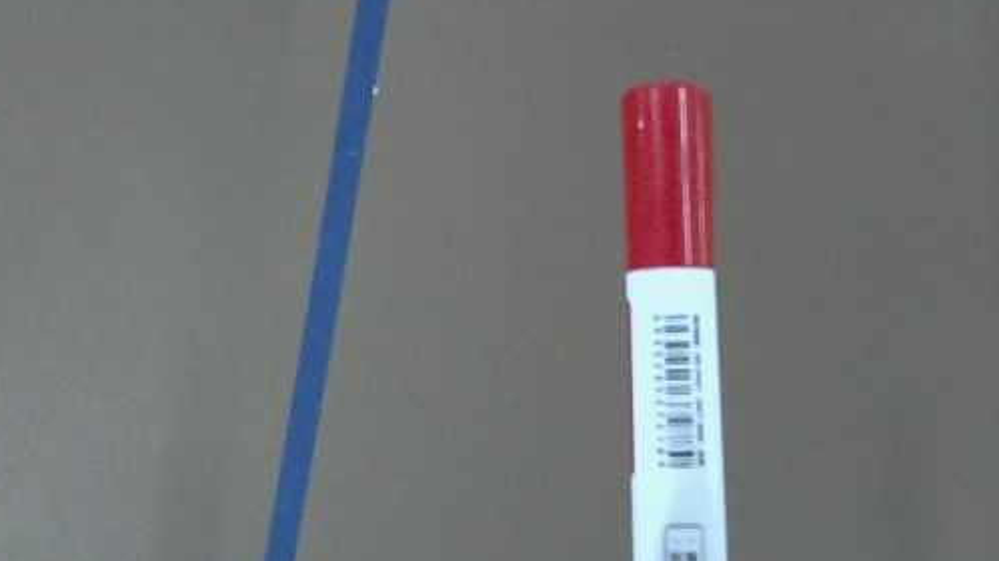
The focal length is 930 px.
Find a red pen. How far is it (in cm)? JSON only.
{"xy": [673, 391], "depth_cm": 14.0}
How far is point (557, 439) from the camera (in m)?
0.32
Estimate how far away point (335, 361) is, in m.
0.32
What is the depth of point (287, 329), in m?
0.32
